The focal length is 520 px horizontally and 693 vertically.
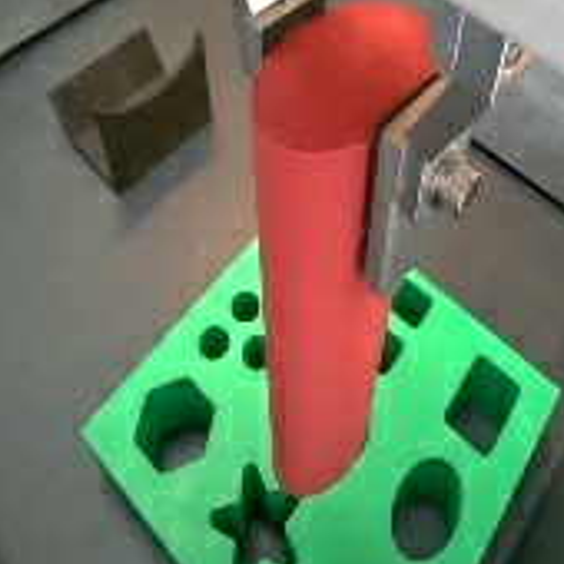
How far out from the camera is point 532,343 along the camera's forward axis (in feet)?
1.38

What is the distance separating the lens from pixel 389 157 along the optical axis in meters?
0.12

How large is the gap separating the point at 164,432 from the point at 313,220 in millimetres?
283

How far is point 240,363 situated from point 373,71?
0.25 meters

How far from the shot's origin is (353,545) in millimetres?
300

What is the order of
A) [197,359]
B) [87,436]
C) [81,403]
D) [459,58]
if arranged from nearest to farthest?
[459,58] < [87,436] < [197,359] < [81,403]

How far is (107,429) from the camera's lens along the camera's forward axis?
0.34 m

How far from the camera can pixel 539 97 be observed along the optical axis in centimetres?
50.0

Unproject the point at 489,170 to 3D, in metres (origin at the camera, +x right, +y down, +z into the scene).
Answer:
(0.208, -0.084, 0.516)

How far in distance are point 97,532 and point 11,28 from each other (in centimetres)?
46.3

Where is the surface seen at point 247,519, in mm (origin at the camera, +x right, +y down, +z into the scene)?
(-23, 120, 346)

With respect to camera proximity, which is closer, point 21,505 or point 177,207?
point 21,505

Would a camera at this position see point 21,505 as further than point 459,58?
Yes

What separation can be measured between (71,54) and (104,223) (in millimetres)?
214

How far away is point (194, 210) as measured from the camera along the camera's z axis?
496mm

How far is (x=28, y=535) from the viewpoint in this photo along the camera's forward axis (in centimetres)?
35.6

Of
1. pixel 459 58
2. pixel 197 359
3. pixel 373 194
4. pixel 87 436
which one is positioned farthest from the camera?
pixel 197 359

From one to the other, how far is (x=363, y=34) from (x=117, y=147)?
15.03 inches

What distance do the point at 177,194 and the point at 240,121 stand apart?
9.8 cm

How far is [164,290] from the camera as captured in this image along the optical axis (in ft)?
1.49

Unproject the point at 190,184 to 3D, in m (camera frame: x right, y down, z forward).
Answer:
(-0.088, -0.071, 0.513)

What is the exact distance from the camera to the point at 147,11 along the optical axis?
2.149 feet

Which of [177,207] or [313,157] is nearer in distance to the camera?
[313,157]
